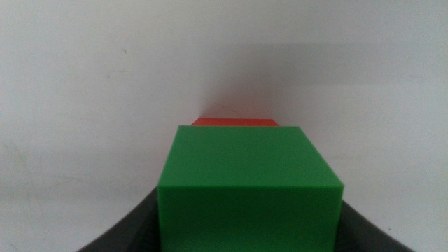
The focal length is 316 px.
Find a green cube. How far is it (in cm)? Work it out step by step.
Position in the image: (250, 185)
Endpoints: (157, 188), (343, 188)
Size in the image = 343 - 157 = 186 px
True size ≈ 5.0 cm
Depth = focal length × true size / size in the image = 316 × 5.0 / 186 = 8.5 cm
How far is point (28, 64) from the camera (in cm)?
19.9
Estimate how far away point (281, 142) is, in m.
0.11
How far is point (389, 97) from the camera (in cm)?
20.0
